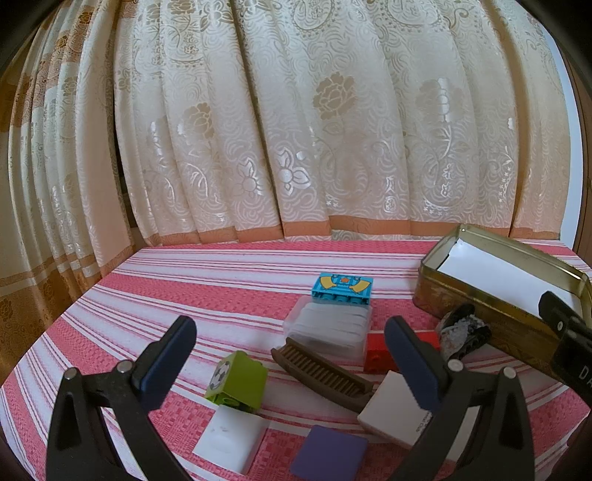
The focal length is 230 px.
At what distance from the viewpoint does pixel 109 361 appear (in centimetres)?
18.4

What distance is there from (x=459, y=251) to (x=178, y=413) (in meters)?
0.434

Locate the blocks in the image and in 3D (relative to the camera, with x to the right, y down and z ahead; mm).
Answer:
(342, 289), at (56, 38, 233)

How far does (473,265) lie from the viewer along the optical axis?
265mm

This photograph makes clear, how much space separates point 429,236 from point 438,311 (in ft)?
0.740

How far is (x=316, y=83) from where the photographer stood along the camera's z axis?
319 mm

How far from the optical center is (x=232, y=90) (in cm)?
30.0

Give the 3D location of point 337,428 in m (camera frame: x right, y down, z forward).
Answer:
(0.035, 0.128, 0.126)

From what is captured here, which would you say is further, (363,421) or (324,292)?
(324,292)

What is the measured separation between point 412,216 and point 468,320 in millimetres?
270

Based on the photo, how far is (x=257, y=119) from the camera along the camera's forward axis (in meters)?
0.335

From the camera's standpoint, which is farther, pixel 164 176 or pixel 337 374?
pixel 164 176

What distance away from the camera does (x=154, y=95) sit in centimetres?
32.3

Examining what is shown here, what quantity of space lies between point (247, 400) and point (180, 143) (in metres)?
0.442

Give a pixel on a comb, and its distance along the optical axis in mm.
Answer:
(326, 374), 159 mm

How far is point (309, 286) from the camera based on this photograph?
0.975 ft

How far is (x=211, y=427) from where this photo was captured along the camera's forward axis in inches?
4.54

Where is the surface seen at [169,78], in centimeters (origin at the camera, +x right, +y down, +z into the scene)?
(-23.9, -34.9, 30.2)

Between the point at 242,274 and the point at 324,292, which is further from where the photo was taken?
the point at 242,274
